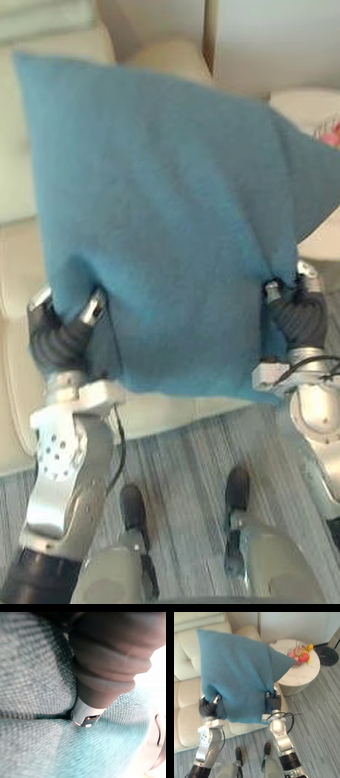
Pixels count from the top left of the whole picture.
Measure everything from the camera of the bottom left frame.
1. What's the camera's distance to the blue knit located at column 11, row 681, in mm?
Estimated at 54 millimetres.
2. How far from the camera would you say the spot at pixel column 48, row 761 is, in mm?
Approximately 69 millimetres.
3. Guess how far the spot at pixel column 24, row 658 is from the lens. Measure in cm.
Maybe 5.5 centimetres.
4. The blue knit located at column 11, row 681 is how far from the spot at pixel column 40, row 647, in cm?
They're about 2.5 centimetres apart.
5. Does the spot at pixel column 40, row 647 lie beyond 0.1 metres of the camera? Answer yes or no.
No
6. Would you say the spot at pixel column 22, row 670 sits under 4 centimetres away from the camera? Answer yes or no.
No
